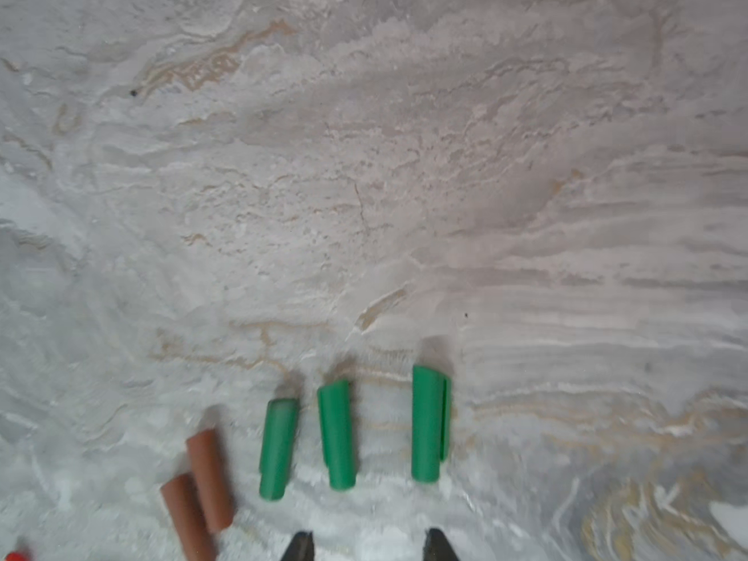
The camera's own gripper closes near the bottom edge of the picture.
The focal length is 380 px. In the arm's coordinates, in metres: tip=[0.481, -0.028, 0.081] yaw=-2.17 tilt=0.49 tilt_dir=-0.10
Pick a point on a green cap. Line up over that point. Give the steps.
Green cap: at (334, 395)
Where the gripper would land: (402, 458)
Gap right in the image ≈ -0.026 m
Gap up in the image ≈ 0.025 m
Image right, in the arm's axes = (cos(yaw), sin(yaw)) = (cos(-2.17), sin(-2.17)) = (-0.564, -0.826)
Image up, in the arm's axes = (-sin(yaw), cos(yaw)) = (0.826, -0.564)
Move = gap right * image right + gap up * image up = -0.026 * (-0.564, -0.826) + 0.025 * (0.826, -0.564) = (0.035, 0.007) m
Goal = tip + move = (0.481, -0.028) + (0.035, 0.007) = (0.516, -0.021) m
Distance to move = sqrt(0.035^2 + 0.007^2) = 0.036 m
Lined up before moving (within 0.02 m)? 0.036 >= 0.02, so no
